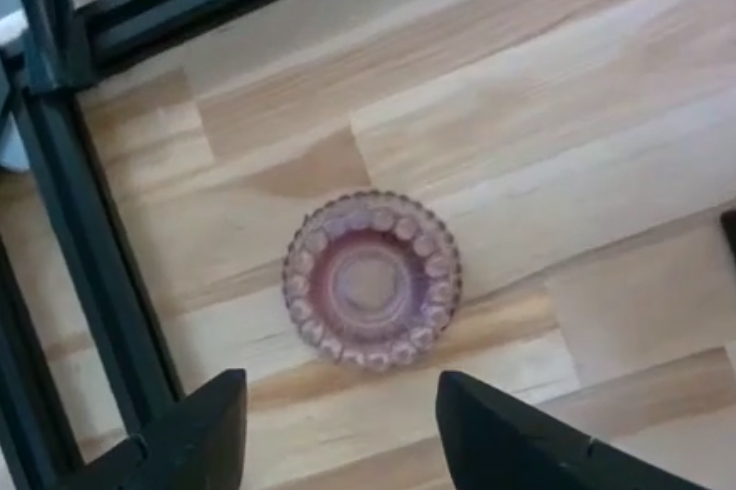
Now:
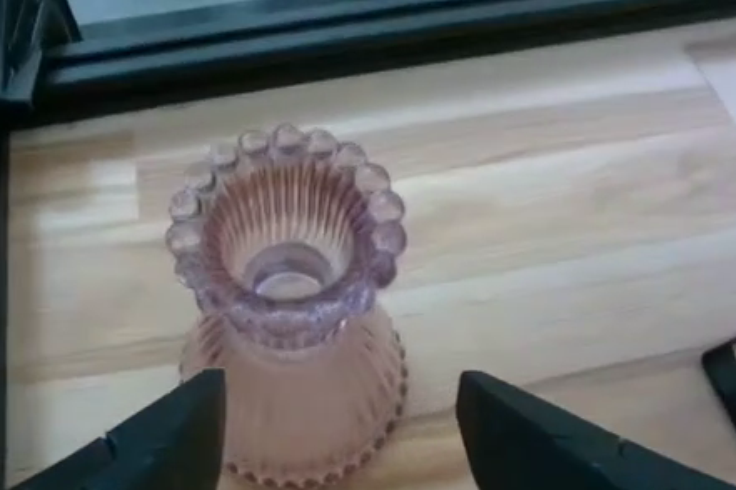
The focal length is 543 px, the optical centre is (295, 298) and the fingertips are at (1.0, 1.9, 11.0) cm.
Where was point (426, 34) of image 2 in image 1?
out of view
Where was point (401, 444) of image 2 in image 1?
[460, 322]
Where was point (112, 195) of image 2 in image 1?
[186, 142]
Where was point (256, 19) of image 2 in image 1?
out of view
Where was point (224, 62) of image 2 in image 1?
out of view
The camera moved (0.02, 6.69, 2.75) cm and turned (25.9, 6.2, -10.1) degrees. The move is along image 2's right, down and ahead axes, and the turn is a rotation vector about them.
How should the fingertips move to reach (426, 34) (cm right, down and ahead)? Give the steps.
In image 1: out of view, so can't triangulate
Estimated depth ≈ 21.5 cm
Right of the camera ≈ 5.3 cm
Down from the camera ≈ -10.6 cm
Offset = (right, down, depth) − fingertips = (5.3, -10.6, 21.5) − (1.0, 1.9, 11.0) = (4.3, -12.5, 10.5) cm
Is that point where the fingertips would close? no
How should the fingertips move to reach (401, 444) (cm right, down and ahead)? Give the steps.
In image 1: (460, 322)
Lens distortion: small
Corrected for the turn = (460, 322) rotated by (-25.9, -6.2, 10.1) degrees = (385, 615)
Parallax in y = 615 − 444 = 171 px
Pixels from centre = 615 − 298 = 317 px
Depth = (focal length × move down − pixels from centre × move ahead) / parallax = (543 × 6.69 − 317 × 2.75) / 171 = (3632.67 − 871.75) / 171 = 2760.92 / 171 = 16.1 cm
Right of the camera = (x − centre x) × depth / focal length = (401 − 295) × 16.1 / 543 = 3.1 cm
Down from the camera = (y − centre y) × depth / focal length = (444 − 298) × 16.1 / 543 = 4.3 cm
Offset = (right, down, depth) − fingertips = (3.1, 4.3, 16.1) − (1.0, 1.9, 11.0) = (2.1, 2.4, 5.1) cm
Is that point where the fingertips would close? no
